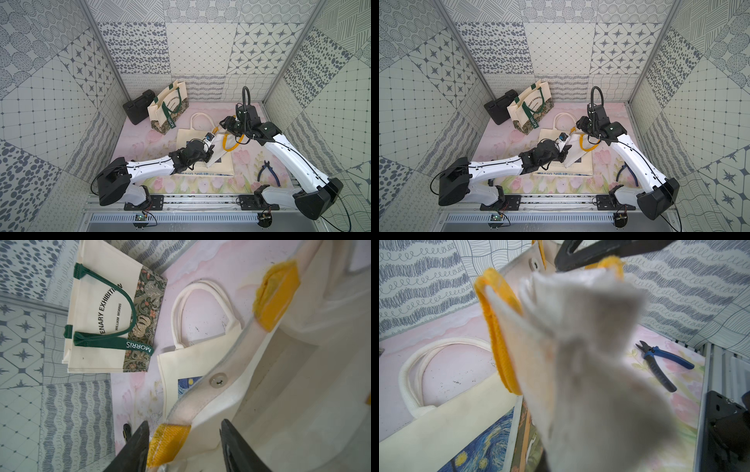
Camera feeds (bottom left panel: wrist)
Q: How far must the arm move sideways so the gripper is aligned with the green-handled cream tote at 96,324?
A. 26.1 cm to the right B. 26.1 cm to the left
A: B
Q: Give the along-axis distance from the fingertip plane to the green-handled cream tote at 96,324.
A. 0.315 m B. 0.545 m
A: A
